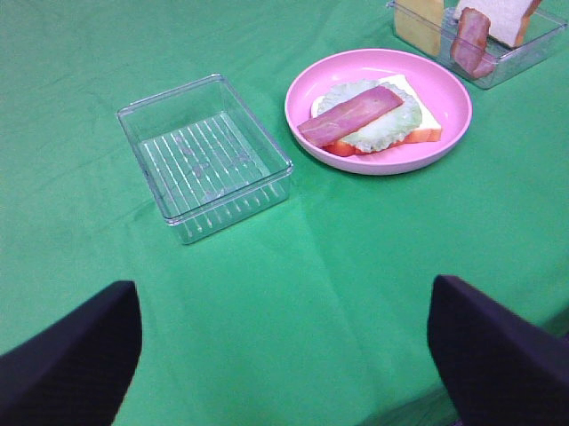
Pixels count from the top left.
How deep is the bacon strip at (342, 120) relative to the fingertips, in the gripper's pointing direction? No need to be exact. approx. 15 inches
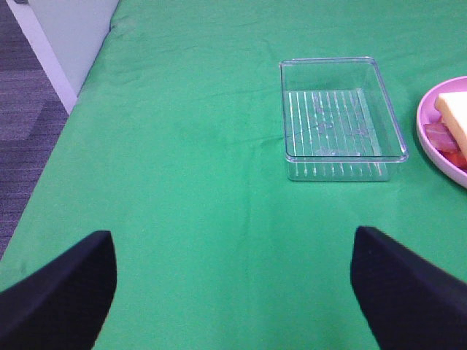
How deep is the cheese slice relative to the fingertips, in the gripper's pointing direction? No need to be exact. approx. 13 inches
